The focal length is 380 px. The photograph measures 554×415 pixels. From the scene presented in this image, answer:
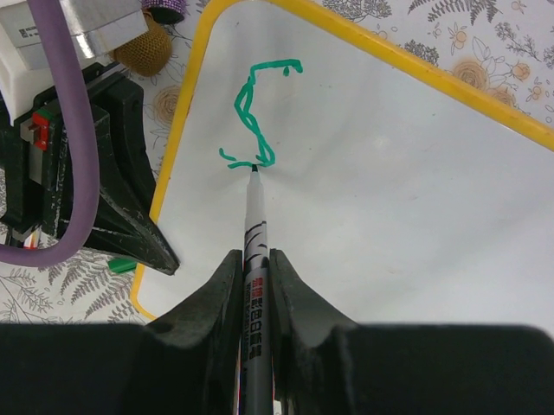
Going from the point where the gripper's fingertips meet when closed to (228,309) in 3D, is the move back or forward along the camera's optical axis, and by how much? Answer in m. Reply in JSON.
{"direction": "back", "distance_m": 0.062}

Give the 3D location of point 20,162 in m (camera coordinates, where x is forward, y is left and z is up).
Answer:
(0.181, 0.129, 0.023)

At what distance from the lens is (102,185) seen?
0.660ft

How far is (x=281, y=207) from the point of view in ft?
0.686

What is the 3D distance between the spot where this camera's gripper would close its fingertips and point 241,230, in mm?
80

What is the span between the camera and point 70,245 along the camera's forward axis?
0.451ft

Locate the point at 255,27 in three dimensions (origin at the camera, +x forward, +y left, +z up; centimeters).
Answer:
(15.3, 0.9, 7.4)

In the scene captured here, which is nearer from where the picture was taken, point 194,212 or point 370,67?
point 370,67

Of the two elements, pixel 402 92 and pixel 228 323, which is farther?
pixel 402 92

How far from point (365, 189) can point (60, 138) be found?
15.1 centimetres

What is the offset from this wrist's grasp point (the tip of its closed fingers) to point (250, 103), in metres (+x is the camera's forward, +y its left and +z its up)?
(0.026, 0.004, 0.069)

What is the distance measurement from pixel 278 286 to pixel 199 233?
0.463ft

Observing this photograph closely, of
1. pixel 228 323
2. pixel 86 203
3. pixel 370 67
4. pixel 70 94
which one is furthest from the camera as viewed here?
pixel 370 67

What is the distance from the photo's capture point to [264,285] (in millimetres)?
117

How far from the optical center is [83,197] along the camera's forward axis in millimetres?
125

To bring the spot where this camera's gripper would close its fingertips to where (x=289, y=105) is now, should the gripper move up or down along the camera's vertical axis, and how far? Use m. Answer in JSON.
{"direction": "up", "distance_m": 0.067}

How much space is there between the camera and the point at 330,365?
0.039 m

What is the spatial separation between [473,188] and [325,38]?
0.313 ft

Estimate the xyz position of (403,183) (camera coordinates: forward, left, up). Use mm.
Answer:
(183, -61, 11)

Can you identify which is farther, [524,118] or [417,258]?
[417,258]

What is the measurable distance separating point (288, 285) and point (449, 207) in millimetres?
116

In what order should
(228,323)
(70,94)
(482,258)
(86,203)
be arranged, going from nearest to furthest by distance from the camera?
1. (228,323)
2. (70,94)
3. (86,203)
4. (482,258)

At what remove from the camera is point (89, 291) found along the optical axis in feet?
1.079

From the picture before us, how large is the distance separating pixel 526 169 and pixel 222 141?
0.139m

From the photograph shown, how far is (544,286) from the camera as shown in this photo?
19.9cm

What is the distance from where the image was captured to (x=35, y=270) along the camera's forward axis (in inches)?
12.64
